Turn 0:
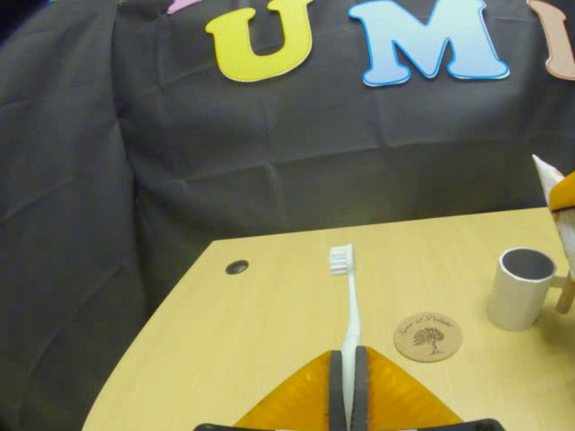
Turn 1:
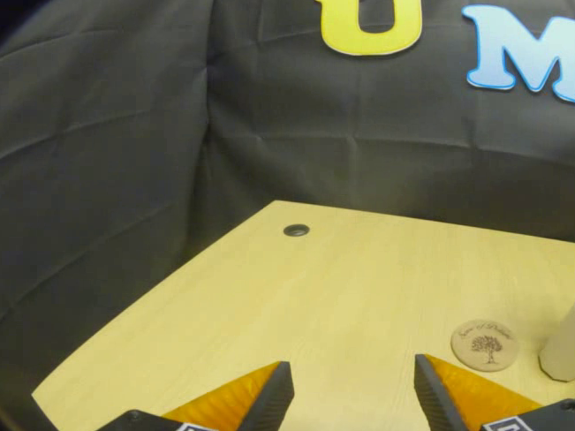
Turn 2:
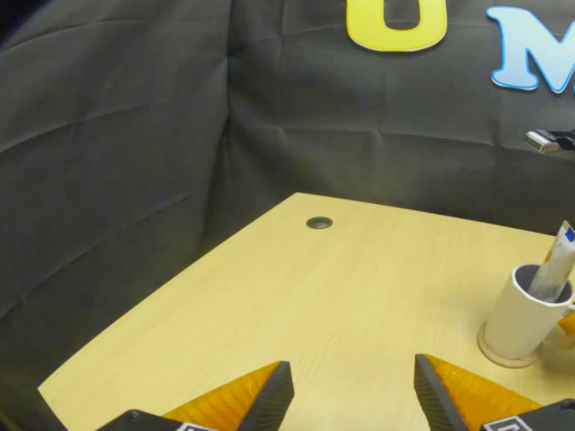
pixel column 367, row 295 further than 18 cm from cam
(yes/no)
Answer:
yes
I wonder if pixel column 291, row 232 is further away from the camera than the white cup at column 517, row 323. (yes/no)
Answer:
yes
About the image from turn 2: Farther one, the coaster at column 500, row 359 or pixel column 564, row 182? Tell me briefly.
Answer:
Pixel column 564, row 182.
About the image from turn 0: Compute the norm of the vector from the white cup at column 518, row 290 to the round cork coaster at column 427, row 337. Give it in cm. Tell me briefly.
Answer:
About 15.2 cm.
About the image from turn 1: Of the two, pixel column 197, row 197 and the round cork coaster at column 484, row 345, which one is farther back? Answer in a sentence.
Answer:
It's pixel column 197, row 197.
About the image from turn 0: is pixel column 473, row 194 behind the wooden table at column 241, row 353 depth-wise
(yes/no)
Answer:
yes
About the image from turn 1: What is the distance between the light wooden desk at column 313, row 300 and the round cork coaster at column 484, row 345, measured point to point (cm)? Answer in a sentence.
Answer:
My estimate is 26.8 cm.
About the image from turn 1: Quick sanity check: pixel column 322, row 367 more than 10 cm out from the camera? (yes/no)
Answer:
yes
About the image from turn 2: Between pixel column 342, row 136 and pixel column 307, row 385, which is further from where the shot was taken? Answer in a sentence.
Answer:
That would be pixel column 342, row 136.
